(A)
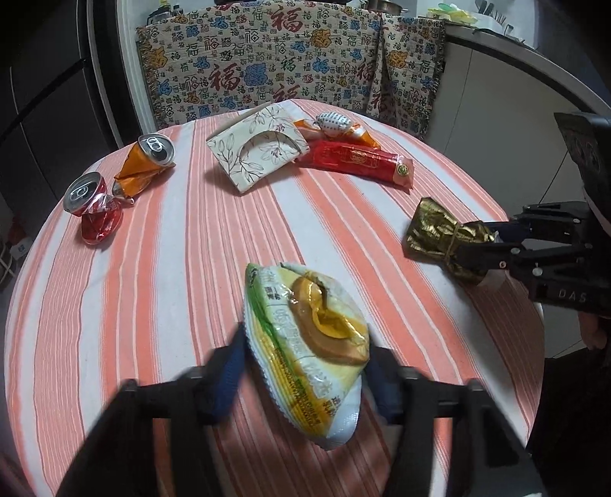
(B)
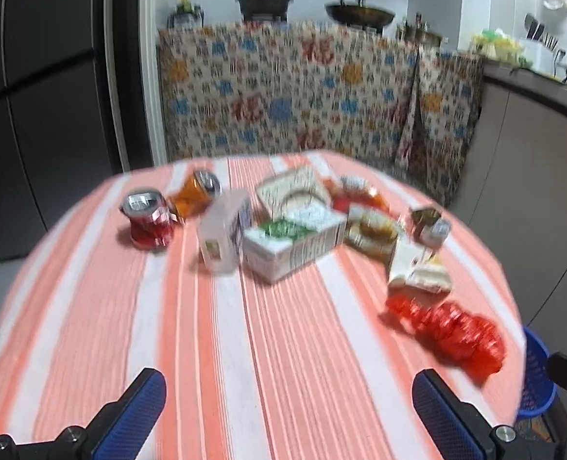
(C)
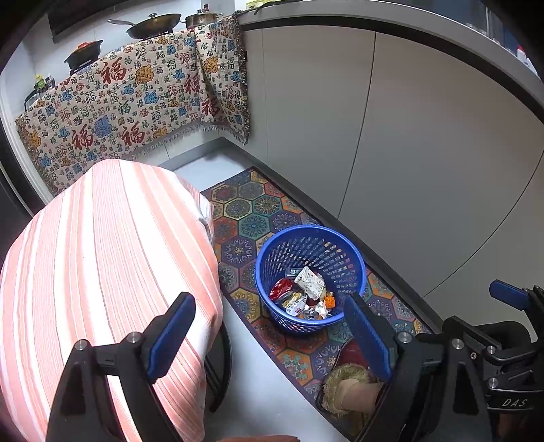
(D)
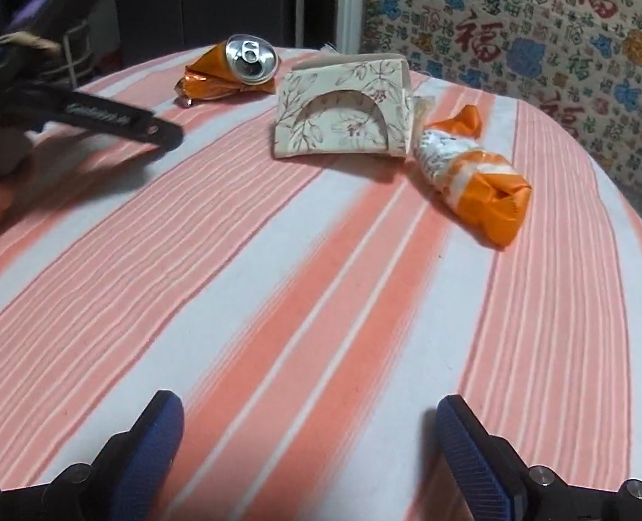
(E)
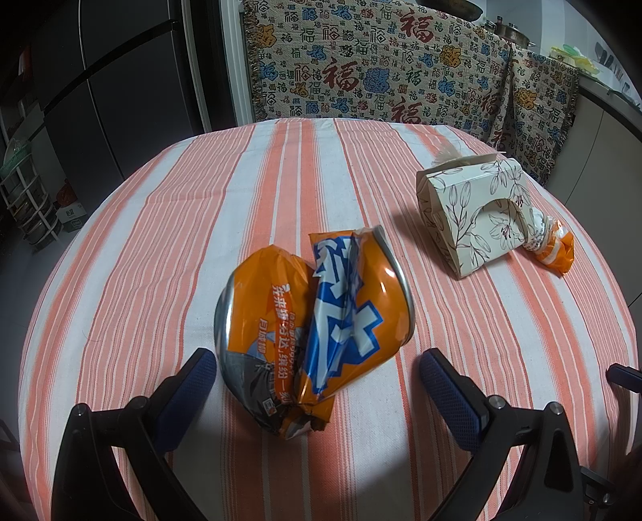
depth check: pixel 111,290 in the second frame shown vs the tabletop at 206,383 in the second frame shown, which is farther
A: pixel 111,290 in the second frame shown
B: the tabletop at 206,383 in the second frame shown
A: pixel 111,290 in the second frame shown
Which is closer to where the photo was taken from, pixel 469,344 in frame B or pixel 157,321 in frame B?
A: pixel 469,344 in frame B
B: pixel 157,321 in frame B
A: pixel 469,344 in frame B
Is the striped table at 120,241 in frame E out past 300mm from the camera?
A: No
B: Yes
A: No
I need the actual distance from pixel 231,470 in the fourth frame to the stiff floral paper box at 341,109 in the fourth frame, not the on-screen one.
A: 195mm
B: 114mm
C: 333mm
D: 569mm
A: 195mm
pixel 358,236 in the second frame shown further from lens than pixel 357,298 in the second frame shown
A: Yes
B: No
A: Yes
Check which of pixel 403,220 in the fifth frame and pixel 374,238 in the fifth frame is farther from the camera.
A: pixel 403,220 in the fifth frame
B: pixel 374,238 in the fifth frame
A: pixel 403,220 in the fifth frame
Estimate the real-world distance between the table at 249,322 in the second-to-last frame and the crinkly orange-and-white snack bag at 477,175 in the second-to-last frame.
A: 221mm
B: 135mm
B: 135mm
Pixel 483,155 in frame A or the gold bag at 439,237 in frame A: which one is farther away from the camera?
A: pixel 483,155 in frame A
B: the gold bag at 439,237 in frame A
A: pixel 483,155 in frame A
